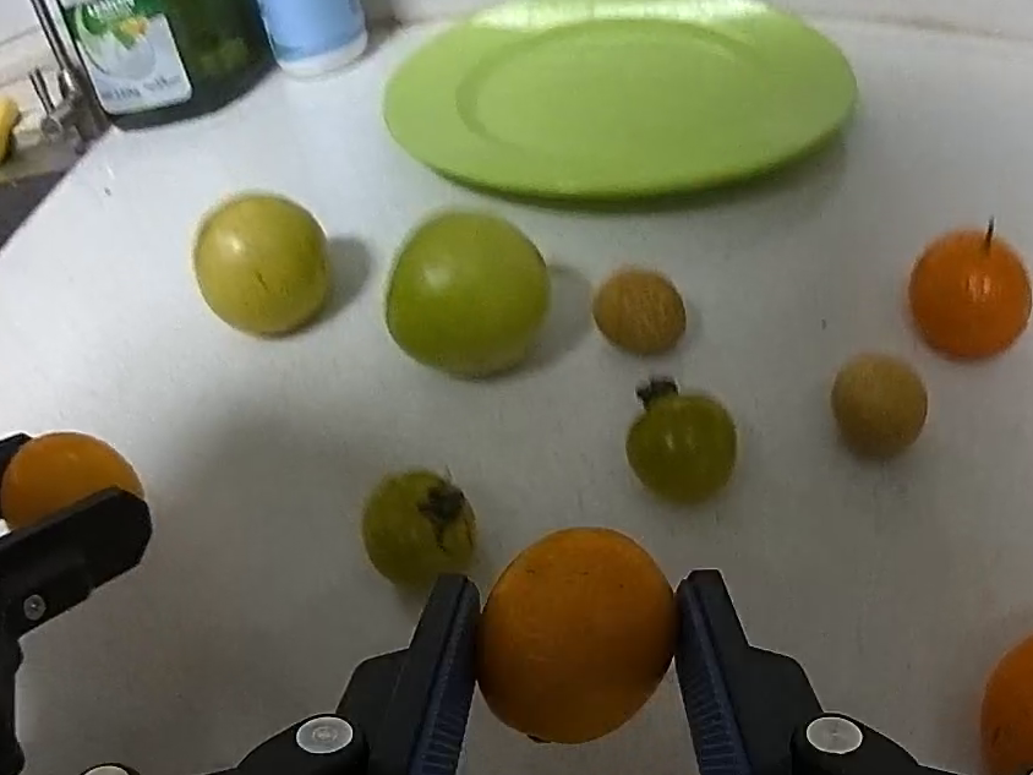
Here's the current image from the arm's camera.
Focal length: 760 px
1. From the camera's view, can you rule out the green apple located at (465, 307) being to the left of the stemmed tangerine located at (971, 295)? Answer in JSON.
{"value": "no"}
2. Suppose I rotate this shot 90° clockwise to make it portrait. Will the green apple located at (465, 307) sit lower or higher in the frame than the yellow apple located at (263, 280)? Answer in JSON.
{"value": "lower"}
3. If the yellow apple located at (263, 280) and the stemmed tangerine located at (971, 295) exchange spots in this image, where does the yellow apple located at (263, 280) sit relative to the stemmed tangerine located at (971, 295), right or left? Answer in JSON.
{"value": "right"}
